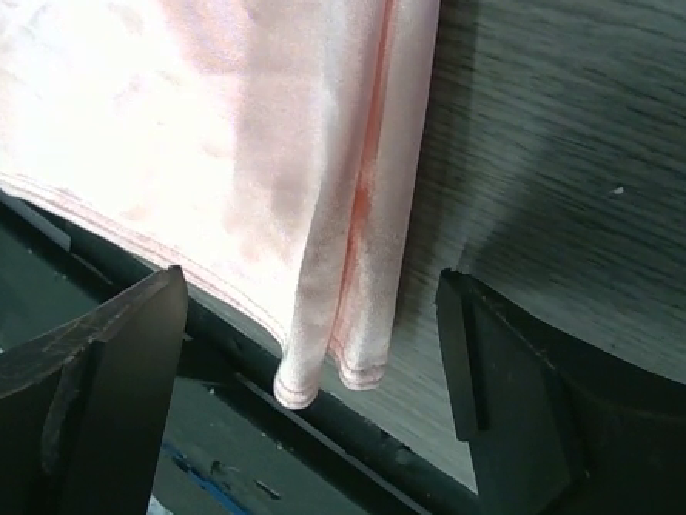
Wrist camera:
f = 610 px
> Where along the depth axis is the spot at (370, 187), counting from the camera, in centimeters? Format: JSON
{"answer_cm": 15.2}
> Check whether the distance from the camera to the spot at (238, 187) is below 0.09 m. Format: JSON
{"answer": false}
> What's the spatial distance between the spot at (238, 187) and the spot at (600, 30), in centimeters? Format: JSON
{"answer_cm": 11.6}
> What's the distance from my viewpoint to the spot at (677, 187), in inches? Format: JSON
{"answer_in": 4.7}
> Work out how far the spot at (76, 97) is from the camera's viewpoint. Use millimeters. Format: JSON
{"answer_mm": 227}
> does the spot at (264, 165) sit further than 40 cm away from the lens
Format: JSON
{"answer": false}
